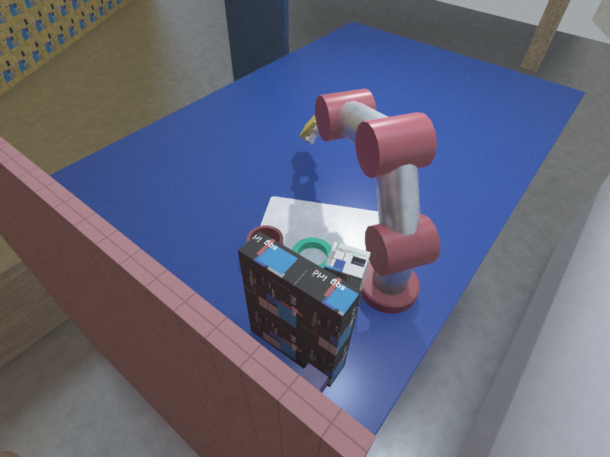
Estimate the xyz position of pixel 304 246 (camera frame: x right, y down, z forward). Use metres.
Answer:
(-0.001, 0.047, 1.023)

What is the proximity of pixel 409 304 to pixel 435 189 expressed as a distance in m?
0.459

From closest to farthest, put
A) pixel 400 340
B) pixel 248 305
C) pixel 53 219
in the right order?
pixel 53 219 → pixel 248 305 → pixel 400 340

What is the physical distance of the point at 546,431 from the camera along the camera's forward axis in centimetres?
76.6

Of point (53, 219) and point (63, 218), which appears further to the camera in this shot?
point (53, 219)

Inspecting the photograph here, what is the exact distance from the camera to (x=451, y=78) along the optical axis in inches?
67.01

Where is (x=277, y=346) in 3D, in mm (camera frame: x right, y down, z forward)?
(-57, 251, 828)

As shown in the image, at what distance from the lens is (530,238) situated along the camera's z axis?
212.1cm

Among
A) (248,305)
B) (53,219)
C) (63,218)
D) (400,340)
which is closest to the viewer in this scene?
(63,218)

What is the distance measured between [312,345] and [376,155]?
36.7cm

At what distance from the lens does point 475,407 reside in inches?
59.74

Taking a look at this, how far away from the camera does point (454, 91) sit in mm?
1629

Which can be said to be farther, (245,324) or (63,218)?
(245,324)

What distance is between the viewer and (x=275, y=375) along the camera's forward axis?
0.796ft

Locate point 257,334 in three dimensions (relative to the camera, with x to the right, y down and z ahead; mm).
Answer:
(-105, 234, 860)

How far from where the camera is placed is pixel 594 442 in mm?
571

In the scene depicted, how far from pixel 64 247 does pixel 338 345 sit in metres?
0.429

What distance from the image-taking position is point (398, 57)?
6.021ft

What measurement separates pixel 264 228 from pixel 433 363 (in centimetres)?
105.4

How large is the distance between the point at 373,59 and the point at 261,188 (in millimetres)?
1012

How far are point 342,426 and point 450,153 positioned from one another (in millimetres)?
1263

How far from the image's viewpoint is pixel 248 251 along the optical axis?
0.661 metres
